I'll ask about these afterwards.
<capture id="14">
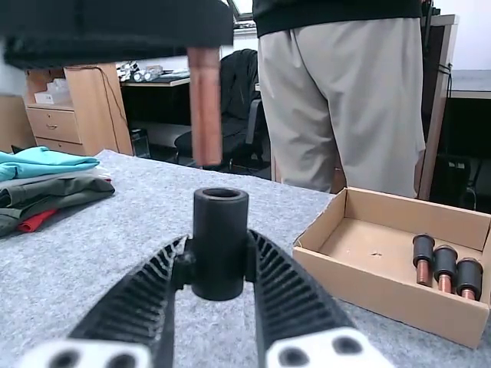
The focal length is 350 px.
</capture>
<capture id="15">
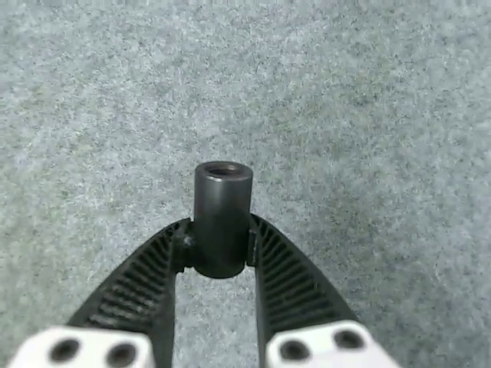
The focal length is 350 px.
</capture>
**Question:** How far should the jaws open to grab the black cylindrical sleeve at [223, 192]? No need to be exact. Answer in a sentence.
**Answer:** The true width of the black cylindrical sleeve at [223, 192] is 2 centimetres.

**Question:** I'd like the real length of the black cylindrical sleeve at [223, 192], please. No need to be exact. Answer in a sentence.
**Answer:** End to end, the black cylindrical sleeve at [223, 192] spans about 4 centimetres.

